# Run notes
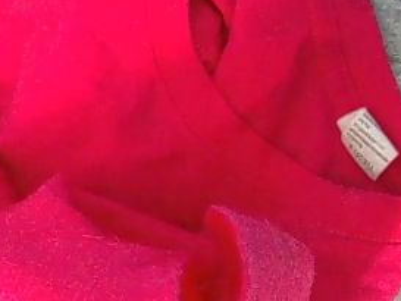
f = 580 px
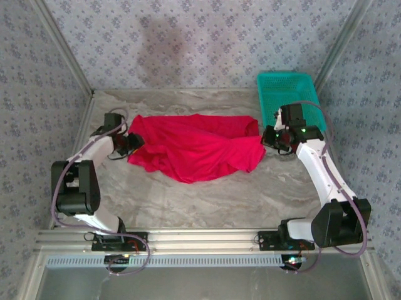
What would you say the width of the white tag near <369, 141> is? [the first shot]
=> 1.6 cm
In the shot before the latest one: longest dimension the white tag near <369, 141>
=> 2.8 cm
